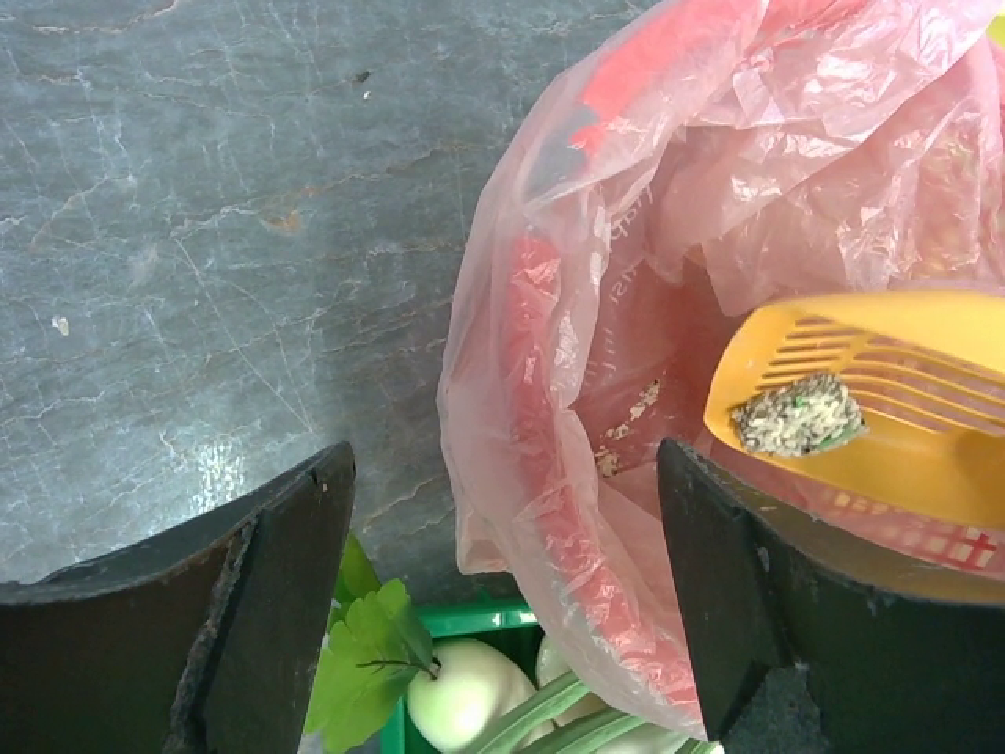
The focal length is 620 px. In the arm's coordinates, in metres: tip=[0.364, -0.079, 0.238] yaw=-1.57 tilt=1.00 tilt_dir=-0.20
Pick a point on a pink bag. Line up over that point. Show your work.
Pink bag: pixel (748, 153)
Where the gripper would land: (491, 458)
Error right in the picture ≈ 0.104 m
Error up in the picture ≈ 0.107 m
Picture right, in the arm's axes = (cos(yaw), sin(yaw)) = (cos(-1.57), sin(-1.57)) = (0.001, -1.000)
Picture up, in the arm's axes = (-sin(yaw), cos(yaw)) = (1.000, 0.001)
Move = error right × picture right + error up × picture up = 0.104 × (0.001, -1.000) + 0.107 × (1.000, 0.001) = (0.107, -0.104) m
Goal = tip + move = (0.364, -0.079) + (0.107, -0.104) = (0.471, -0.183) m
Length of the move = √(0.107² + (-0.104)²) = 0.149 m
Already lined up (within 0.02 m)? 0.149 ≥ 0.02, so no
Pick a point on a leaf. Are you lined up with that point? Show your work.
Leaf: pixel (368, 663)
Where the gripper would land: (491, 458)
Error right in the picture ≈ -0.022 m
Error up in the picture ≈ -0.087 m
Picture right, in the arm's axes = (cos(yaw), sin(yaw)) = (cos(-1.57), sin(-1.57)) = (0.001, -1.000)
Picture up, in the arm's axes = (-sin(yaw), cos(yaw)) = (1.000, 0.001)
Move = error right × picture right + error up × picture up = -0.022 × (0.001, -1.000) + (-0.087) × (1.000, 0.001) = (-0.087, 0.022) m
Goal = tip + move = (0.364, -0.079) + (-0.087, 0.022) = (0.277, -0.057) m
Length of the move = √((-0.087)² + 0.022²) = 0.090 m
Lined up (within 0.02 m)? 0.090 ≥ 0.02, so no
